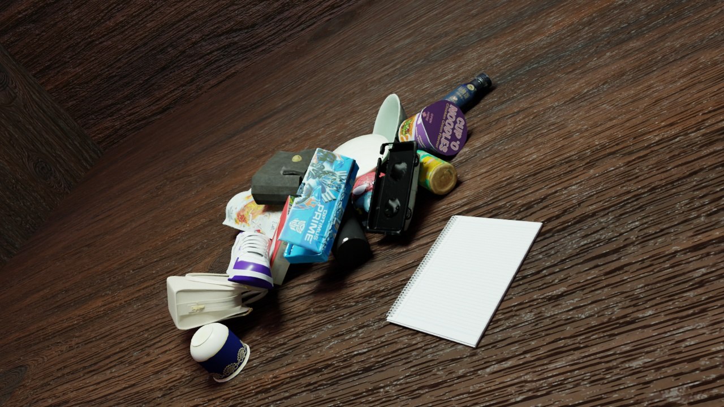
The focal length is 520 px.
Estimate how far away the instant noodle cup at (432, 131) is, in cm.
118.0
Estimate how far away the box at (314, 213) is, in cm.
102.5
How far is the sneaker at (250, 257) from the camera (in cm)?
106.1
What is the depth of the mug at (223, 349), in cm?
99.3
